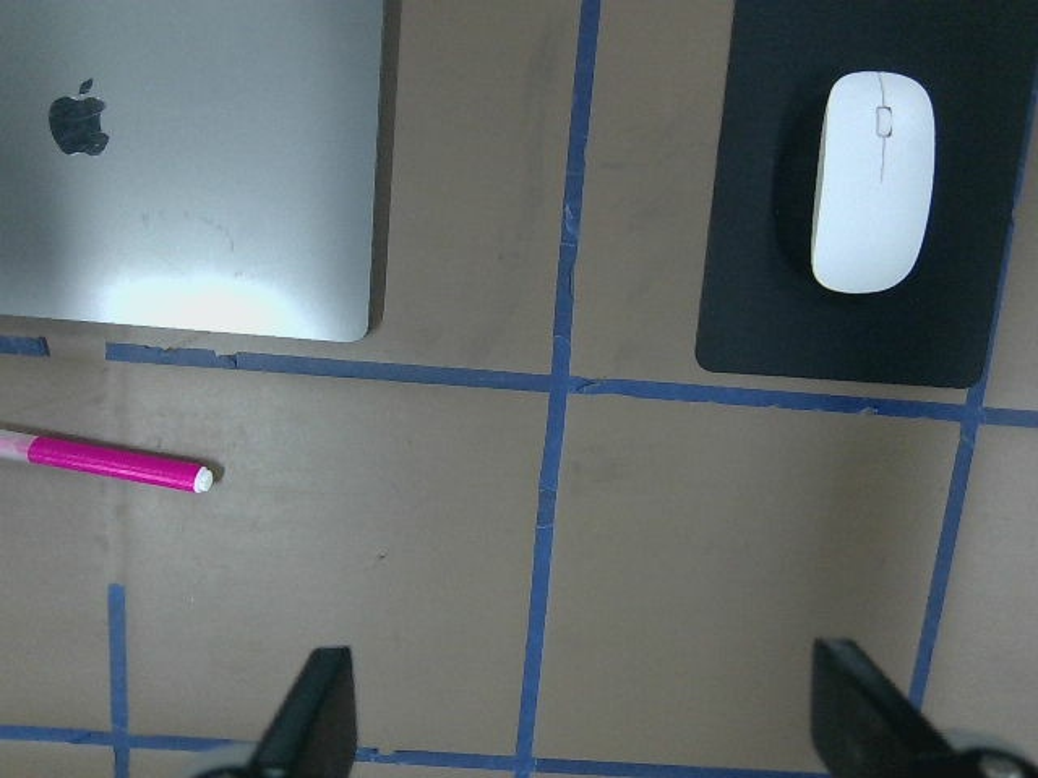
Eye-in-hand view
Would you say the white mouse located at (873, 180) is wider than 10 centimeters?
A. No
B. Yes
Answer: A
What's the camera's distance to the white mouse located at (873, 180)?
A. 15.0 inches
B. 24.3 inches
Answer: A
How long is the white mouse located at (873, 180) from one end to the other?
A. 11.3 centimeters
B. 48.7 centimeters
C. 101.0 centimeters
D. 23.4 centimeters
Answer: A
